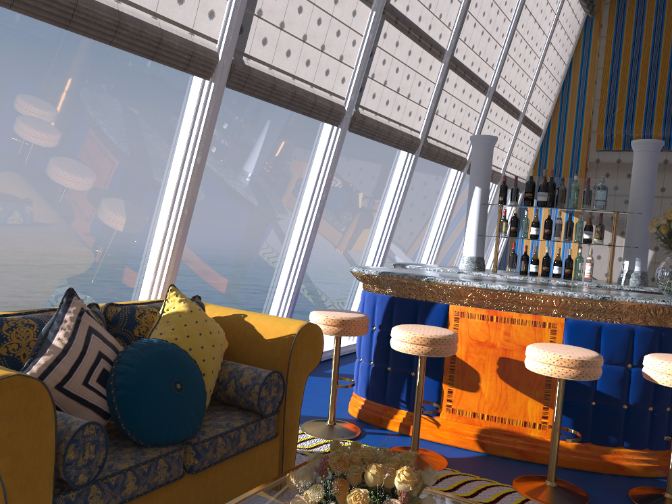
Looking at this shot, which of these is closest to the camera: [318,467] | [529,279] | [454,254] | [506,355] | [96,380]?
[318,467]

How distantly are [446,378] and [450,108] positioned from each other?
3.70 metres

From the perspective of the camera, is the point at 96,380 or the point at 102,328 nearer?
the point at 96,380

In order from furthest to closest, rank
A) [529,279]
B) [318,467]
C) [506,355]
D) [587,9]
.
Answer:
[587,9], [529,279], [506,355], [318,467]

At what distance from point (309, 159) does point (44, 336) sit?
24.5 meters

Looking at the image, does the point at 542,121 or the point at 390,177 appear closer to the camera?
the point at 542,121

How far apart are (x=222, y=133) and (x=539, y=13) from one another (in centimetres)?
1819

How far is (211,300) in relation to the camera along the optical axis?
25013mm

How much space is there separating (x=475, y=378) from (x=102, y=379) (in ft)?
7.60

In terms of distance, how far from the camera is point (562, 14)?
867 cm

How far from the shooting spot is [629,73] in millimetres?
9156

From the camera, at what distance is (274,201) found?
25637 mm

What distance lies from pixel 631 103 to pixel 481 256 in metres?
5.77

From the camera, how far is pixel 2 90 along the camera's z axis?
20582mm

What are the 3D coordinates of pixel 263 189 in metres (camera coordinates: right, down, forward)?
(-3.07, -2.63, 25.32)

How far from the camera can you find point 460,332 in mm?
3791

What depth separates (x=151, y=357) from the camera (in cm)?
240

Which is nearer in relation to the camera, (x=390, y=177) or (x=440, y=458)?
(x=440, y=458)

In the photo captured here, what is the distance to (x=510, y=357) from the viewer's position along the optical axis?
367cm

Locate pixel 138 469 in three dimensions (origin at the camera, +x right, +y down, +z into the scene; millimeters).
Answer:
(-714, 785, 2170)

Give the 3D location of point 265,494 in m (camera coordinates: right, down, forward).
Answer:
(-0.28, 0.96, 2.37)

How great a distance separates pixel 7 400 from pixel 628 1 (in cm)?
1017

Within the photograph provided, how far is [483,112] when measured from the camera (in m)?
7.40
